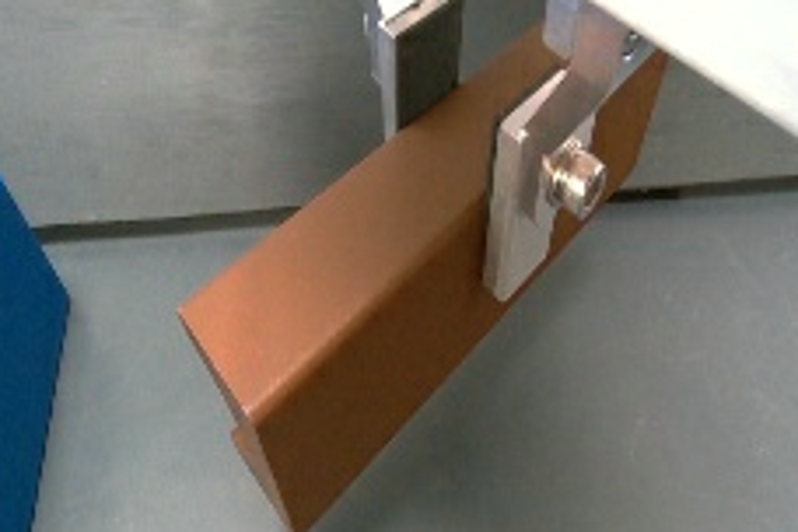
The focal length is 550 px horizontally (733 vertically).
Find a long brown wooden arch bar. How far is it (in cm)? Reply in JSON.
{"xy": [320, 341], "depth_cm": 11.8}
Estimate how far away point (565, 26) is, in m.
0.133
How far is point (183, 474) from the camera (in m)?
0.190
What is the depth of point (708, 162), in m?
0.257
